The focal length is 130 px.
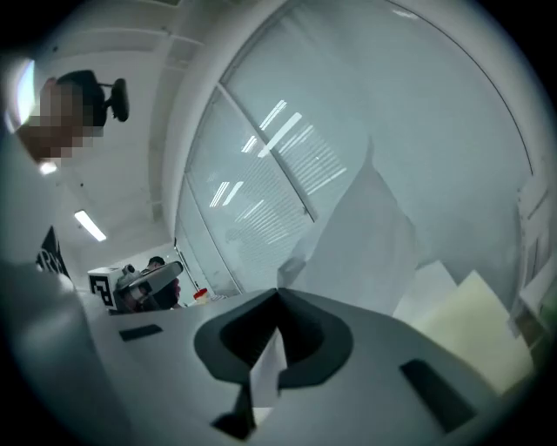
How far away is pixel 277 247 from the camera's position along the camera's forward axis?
2.640ft

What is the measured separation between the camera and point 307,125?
0.502m

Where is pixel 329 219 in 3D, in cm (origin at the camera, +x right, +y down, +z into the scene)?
(22.5, -1.0, 56.6)

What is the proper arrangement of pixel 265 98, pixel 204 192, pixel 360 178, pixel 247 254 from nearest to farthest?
pixel 360 178
pixel 265 98
pixel 247 254
pixel 204 192

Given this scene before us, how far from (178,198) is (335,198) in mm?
2054

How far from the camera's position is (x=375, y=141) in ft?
1.237

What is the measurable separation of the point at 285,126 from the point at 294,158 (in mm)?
170

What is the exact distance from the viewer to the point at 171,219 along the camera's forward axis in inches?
90.60

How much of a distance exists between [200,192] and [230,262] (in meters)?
0.757

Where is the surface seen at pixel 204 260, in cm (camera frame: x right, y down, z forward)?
(-105.1, 55.6, 166.3)

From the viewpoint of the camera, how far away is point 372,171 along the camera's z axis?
16.43 inches

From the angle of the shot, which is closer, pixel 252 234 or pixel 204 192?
pixel 252 234

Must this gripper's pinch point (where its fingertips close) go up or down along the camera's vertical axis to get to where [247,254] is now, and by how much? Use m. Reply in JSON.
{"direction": "down", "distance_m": 0.210}

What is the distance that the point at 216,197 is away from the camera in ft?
3.435

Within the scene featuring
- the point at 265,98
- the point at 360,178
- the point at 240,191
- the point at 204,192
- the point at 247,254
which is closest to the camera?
the point at 360,178

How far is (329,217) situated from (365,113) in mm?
452

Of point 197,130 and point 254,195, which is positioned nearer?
point 254,195

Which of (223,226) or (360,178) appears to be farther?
(223,226)

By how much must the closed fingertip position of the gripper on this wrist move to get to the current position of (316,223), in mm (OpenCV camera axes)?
(184, -43, 503)

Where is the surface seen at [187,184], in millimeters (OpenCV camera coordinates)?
(-1086, -441, 1352)

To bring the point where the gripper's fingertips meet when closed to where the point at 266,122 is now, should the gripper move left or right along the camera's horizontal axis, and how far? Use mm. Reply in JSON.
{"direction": "left", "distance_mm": 59}

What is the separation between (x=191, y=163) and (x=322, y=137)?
4.486 ft

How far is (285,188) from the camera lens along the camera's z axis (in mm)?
657

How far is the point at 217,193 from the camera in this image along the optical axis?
1024 millimetres

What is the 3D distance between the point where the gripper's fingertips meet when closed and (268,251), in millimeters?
767

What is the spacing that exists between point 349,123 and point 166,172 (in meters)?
2.681

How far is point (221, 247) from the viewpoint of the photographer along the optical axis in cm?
122.3
